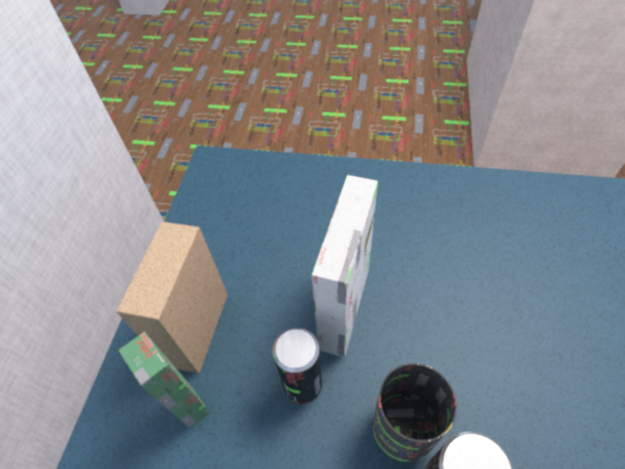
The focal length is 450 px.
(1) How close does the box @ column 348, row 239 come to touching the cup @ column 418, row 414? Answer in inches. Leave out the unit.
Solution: 3.1
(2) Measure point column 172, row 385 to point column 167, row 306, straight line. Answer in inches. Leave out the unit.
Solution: 3.4
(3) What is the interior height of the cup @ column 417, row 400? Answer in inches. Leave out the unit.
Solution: 4.6
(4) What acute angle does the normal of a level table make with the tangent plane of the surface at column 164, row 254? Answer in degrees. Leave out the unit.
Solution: 90
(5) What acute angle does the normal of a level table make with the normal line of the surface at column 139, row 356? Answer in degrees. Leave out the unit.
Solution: 0
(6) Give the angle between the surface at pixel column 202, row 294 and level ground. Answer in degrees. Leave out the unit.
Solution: 90
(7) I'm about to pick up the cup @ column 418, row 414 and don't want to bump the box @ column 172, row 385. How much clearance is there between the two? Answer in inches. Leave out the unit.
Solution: 8.4
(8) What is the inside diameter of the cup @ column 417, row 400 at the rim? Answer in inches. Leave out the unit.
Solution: 3.1
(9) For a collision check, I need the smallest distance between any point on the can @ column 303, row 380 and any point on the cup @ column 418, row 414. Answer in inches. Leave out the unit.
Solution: 3.0
